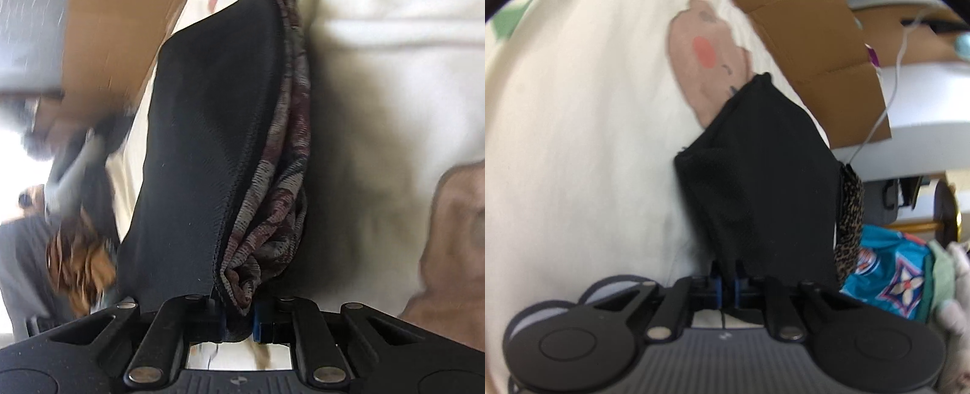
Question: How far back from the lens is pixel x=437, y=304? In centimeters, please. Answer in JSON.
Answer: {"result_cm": 10.7}

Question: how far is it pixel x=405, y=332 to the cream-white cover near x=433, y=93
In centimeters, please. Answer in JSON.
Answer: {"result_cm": 10.1}

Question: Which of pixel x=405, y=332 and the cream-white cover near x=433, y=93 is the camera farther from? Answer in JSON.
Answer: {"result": "cream-white cover near x=433, y=93"}

